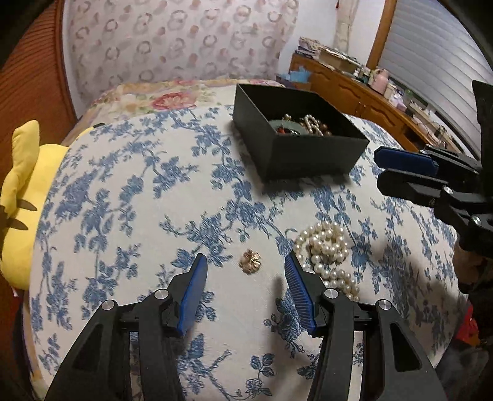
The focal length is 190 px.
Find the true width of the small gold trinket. Probably around 1.7 centimeters.
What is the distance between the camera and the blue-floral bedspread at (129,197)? Looks like 15.5 centimeters.
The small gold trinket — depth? 13.9 centimeters from the camera.
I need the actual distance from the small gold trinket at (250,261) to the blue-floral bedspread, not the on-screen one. Somewhere around 12.5 centimeters.
